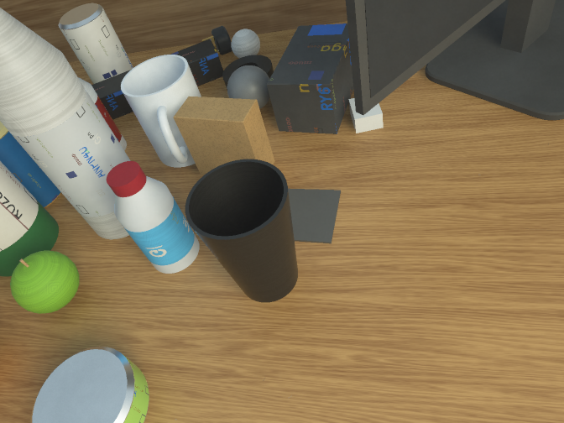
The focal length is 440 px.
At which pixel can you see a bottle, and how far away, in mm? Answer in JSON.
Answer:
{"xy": [152, 218], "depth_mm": 370}

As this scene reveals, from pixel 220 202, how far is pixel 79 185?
0.151m

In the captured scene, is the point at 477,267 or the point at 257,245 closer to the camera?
the point at 257,245

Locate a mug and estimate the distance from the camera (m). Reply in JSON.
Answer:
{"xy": [161, 103], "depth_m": 0.460}

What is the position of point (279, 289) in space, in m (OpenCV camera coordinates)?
(-0.003, 0.066, 0.372)

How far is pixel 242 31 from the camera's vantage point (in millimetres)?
627

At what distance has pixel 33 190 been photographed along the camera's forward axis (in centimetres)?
50.7

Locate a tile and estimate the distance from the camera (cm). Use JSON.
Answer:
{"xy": [314, 214], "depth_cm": 43.8}

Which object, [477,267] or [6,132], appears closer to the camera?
[477,267]

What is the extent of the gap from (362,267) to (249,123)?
0.174 metres

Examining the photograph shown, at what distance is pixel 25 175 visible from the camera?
0.492 metres

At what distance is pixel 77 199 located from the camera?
0.424 m

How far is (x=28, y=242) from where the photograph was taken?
1.498 feet

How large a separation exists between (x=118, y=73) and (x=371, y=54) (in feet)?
1.482

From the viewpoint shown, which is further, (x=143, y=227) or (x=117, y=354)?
(x=143, y=227)

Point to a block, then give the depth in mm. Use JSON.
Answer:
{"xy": [366, 120], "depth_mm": 492}

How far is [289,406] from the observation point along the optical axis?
1.076 ft

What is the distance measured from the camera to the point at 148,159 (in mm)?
553

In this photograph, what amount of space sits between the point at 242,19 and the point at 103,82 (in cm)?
39.8

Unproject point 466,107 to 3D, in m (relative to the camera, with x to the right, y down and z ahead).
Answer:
(0.202, -0.115, 0.496)

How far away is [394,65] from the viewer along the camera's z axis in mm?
347
